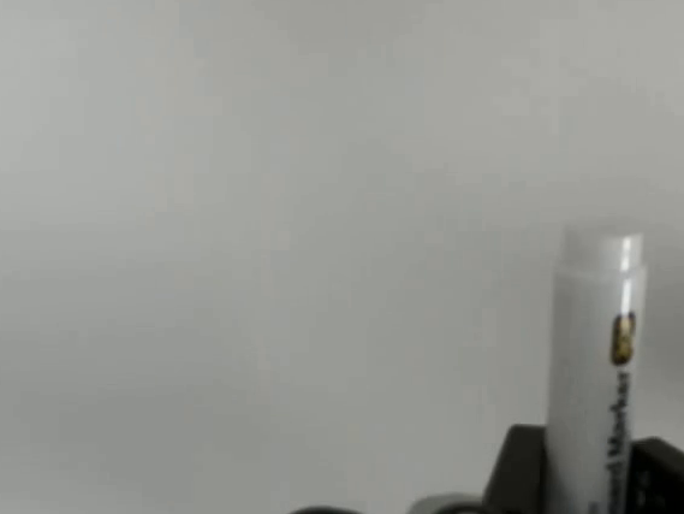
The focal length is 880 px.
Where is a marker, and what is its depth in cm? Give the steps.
Position in the image: (598, 287)
Opposite edges: (546, 435), (630, 442)
Apparent size = sqrt((630 - 546)^2 + (442 - 435)^2) = 84 px
Real size: about 1.4 cm
Distance = focal length * real size / apparent size = 880 * 1.4 / 84 = 14.7 cm
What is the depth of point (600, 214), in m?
0.279
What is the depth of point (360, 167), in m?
0.286
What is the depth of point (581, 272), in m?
0.142
